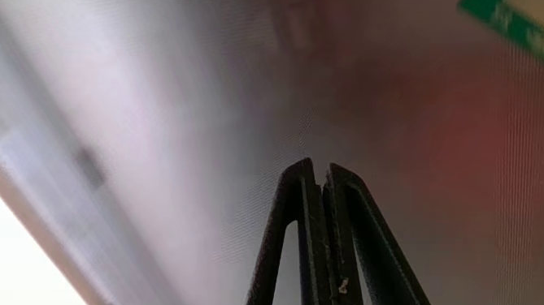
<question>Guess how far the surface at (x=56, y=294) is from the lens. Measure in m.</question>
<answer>The camera sees the surface at (x=56, y=294) at a depth of 1.168 m.</answer>
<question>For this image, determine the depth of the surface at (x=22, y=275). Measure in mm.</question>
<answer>From where the picture was taken, the surface at (x=22, y=275) is about 1162 mm away.</answer>
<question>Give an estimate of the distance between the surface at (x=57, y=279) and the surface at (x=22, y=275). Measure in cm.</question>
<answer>The actual distance between the surface at (x=57, y=279) and the surface at (x=22, y=275) is close to 12.3 cm.</answer>
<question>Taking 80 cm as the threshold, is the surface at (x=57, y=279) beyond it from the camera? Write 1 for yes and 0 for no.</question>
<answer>1</answer>
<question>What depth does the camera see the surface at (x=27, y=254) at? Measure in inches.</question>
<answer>Along the camera's viewing axis, the surface at (x=27, y=254) is 42.2 in out.</answer>
